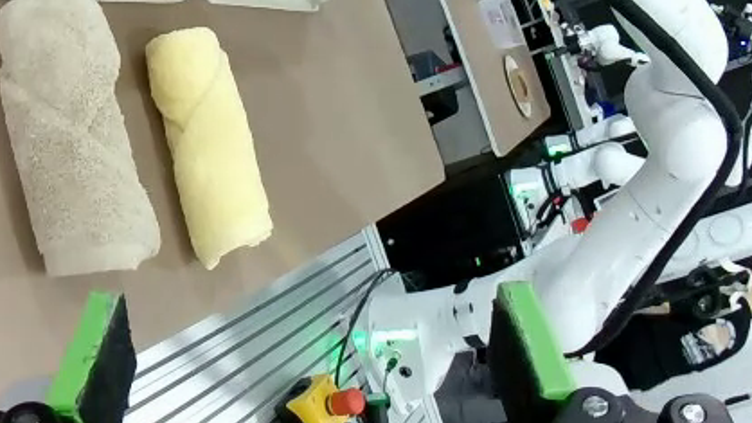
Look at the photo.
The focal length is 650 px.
The longest side of the yellow towel at pixel (211, 144) is approximately 205 mm.
Measured from the camera, the tan towel at pixel (72, 132) is 428 mm away.
The yellow towel at pixel (211, 144) measures 76 mm across.
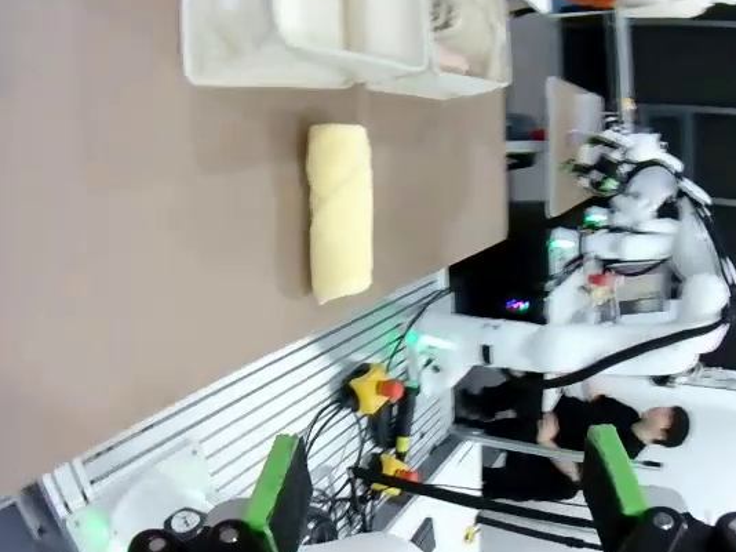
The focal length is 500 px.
Measured from the camera, the yellow towel is 590 mm away.
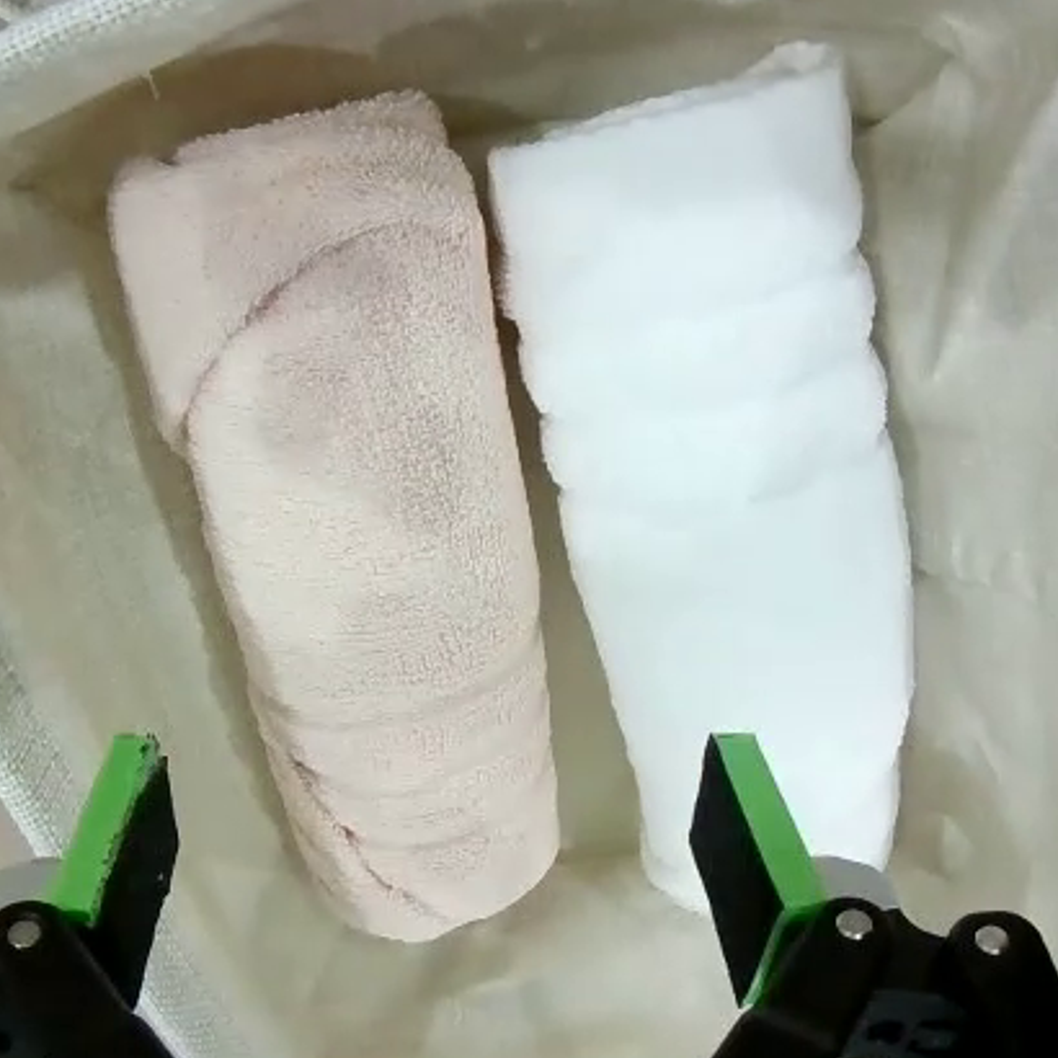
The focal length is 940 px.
Measured from the camera, the white towel at pixel (716, 442) is 169 mm away.
